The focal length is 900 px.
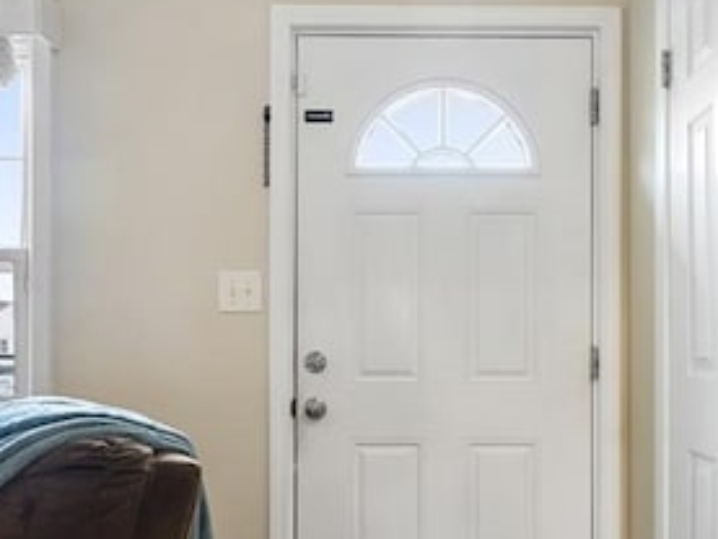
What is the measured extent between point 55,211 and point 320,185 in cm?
80

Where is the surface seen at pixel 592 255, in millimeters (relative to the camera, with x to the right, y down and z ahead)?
(704, -40, 2684)

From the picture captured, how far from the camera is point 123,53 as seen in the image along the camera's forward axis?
2804mm

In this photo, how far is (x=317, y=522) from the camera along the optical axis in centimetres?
263

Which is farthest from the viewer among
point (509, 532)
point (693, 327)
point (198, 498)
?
point (509, 532)

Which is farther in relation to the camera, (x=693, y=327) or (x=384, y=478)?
(x=384, y=478)

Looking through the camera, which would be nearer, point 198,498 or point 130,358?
point 198,498

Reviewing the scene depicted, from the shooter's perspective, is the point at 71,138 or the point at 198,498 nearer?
the point at 198,498

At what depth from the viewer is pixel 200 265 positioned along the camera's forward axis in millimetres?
2729

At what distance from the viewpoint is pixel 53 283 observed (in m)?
2.73

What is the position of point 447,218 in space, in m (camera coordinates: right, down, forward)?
(0.27, -0.15, 2.70)

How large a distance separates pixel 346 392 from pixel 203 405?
1.41ft

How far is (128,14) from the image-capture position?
2814 millimetres

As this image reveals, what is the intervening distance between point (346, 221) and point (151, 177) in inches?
23.7

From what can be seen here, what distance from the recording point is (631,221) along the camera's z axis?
2.63 metres

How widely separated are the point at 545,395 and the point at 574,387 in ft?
0.29

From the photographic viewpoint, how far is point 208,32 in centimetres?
280

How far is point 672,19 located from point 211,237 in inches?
55.7

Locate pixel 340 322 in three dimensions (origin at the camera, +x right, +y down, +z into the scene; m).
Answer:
(-0.05, 0.16, 2.68)

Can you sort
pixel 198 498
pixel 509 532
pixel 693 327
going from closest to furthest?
1. pixel 198 498
2. pixel 693 327
3. pixel 509 532

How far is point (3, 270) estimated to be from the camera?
2769 mm

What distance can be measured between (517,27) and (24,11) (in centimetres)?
144

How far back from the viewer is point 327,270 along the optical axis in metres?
2.69
